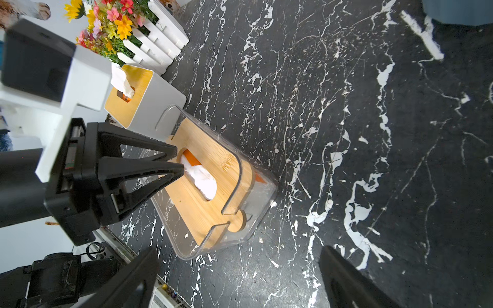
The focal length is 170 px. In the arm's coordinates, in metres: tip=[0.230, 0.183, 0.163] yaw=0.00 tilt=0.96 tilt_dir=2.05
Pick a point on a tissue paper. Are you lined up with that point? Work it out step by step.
Tissue paper: at (203, 181)
Going straight down, the gripper lands at: (307, 238)
Error right in the picture ≈ -0.104 m
Error up in the picture ≈ 0.063 m
Picture right, in the arm's axes = (cos(yaw), sin(yaw)) = (cos(0.00), sin(0.00)) = (1.000, 0.000)
Picture up, in the arm's axes = (-sin(yaw), cos(yaw)) = (0.000, 1.000)
Move = error right · picture right + error up · picture up = -0.104 · (1.000, 0.000) + 0.063 · (0.000, 1.000) = (-0.104, 0.063) m
New position = tip + move = (0.230, 0.183) + (-0.104, 0.063) = (0.126, 0.246) m
Distance to move = √((-0.104)² + 0.063²) = 0.122 m
Lined up (within 0.02 m)? 0.122 ≥ 0.02, so no
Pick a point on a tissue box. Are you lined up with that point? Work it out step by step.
Tissue box: at (197, 211)
Going straight down, the gripper lands at: (307, 238)
Error right in the picture ≈ -0.115 m
Error up in the picture ≈ 0.029 m
Picture right, in the arm's axes = (cos(yaw), sin(yaw)) = (cos(0.00), sin(0.00)) = (1.000, 0.000)
Picture up, in the arm's axes = (-sin(yaw), cos(yaw)) = (0.000, 1.000)
Move = error right · picture right + error up · picture up = -0.115 · (1.000, 0.000) + 0.029 · (0.000, 1.000) = (-0.115, 0.029) m
New position = tip + move = (0.230, 0.183) + (-0.115, 0.029) = (0.115, 0.212) m
Distance to move = √((-0.115)² + 0.029²) = 0.119 m
Lined up (within 0.02 m)? 0.119 ≥ 0.02, so no
